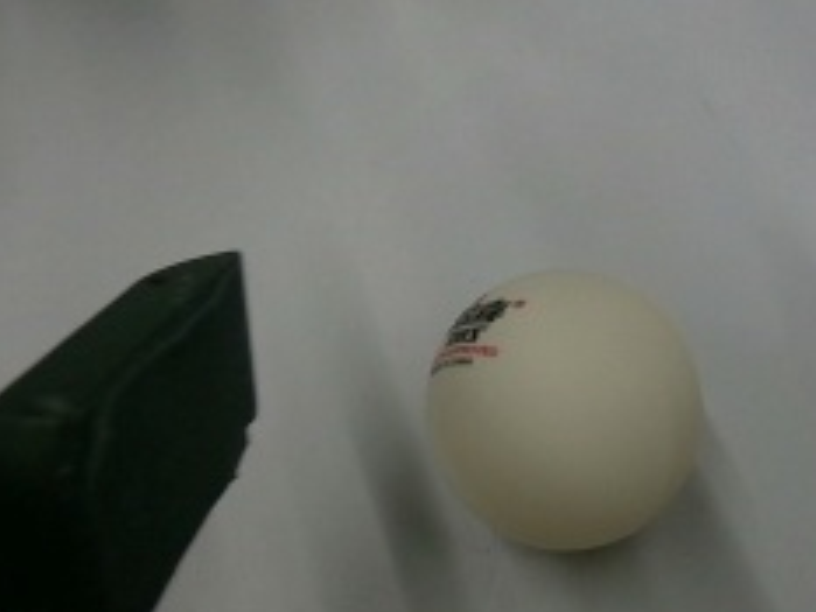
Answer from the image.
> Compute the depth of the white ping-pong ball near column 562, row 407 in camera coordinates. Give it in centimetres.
Roughly 9.5cm.
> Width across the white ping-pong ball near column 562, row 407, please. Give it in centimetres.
Roughly 3.8cm.
